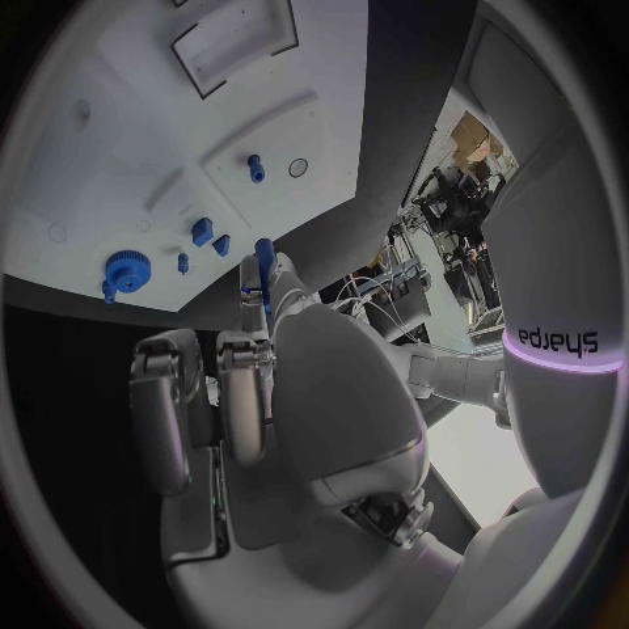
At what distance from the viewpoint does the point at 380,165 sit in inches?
8.70

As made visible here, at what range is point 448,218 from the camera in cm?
181.6

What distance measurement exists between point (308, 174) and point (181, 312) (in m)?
0.340

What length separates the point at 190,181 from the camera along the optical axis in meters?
0.123

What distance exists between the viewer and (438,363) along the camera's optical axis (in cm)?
38.0

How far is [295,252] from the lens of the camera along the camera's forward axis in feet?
1.160

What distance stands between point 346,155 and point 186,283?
0.286m

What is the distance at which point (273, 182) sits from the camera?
0.565 ft

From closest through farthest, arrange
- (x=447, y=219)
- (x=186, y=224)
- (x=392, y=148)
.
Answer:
(x=186, y=224) < (x=392, y=148) < (x=447, y=219)

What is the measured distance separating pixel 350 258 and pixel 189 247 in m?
0.442

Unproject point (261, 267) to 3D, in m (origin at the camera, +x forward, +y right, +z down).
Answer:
(0.131, -0.037, -0.028)

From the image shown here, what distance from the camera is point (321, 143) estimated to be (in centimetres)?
15.1

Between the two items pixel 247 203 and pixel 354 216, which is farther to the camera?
pixel 354 216

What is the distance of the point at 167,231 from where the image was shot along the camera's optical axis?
0.152 metres

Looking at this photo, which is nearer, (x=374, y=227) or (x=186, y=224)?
(x=186, y=224)

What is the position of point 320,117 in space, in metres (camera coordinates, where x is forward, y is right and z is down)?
(0.124, 0.010, -0.144)

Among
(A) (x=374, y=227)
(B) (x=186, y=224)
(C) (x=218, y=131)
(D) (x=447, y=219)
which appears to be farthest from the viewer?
(D) (x=447, y=219)

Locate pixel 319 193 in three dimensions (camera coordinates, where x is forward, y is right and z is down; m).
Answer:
(0.222, 0.014, -0.133)

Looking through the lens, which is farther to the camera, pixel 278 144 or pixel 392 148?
pixel 392 148

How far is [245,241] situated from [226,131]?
0.143 meters

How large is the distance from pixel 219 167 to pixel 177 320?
0.338m

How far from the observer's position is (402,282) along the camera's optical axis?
1.517 m

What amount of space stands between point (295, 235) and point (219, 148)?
0.633ft
